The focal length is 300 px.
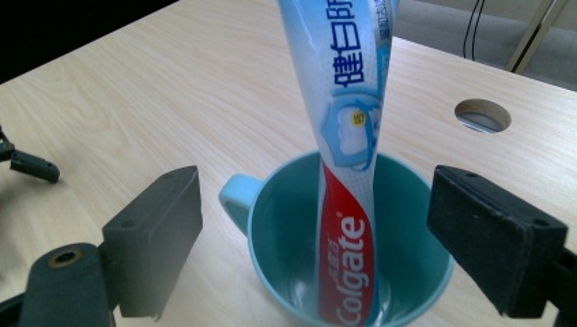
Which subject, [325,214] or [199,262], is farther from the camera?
[199,262]

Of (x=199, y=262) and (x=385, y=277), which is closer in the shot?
(x=385, y=277)

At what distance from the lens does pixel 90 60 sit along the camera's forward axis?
46.1cm

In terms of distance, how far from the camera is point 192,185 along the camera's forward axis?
8.8cm

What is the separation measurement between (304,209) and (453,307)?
0.120 meters

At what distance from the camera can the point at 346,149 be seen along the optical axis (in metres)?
0.105

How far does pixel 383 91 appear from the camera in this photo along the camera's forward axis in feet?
0.343

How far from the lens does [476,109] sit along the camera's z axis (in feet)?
1.025

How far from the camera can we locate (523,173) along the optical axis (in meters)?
0.246

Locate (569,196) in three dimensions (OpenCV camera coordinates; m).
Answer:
(0.219, 0.026, 0.229)

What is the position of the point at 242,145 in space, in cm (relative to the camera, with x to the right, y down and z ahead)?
(-4.7, -1.9, 30.6)

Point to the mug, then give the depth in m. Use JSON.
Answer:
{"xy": [293, 225], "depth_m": 0.179}

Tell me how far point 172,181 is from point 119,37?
0.535 m

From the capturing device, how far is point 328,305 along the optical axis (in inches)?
5.66

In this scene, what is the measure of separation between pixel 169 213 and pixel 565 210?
0.929 feet

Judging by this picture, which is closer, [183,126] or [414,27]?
[183,126]

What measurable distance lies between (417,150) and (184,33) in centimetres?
40.6

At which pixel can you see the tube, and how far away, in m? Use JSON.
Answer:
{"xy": [347, 169], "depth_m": 0.108}

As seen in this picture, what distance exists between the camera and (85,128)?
35.6 centimetres
